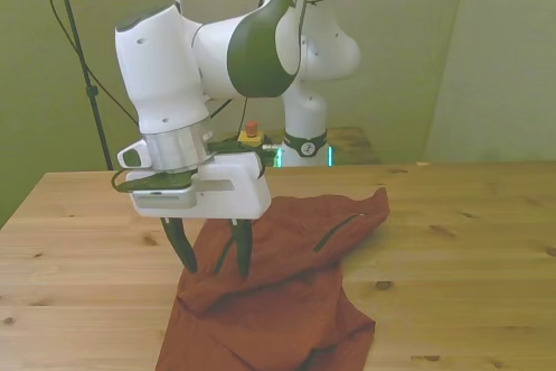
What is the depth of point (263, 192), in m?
0.538
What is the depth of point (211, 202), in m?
0.548
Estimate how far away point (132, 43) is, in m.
0.472
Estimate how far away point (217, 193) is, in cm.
53.7
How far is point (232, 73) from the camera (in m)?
0.513
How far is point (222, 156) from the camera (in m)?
0.526
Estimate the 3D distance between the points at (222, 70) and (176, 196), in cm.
17.0
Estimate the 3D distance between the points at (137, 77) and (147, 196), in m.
0.176
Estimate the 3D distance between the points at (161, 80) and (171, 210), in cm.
18.0
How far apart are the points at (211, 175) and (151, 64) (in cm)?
14.1
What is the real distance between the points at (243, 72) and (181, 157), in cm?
12.0
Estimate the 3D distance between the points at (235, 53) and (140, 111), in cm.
12.7
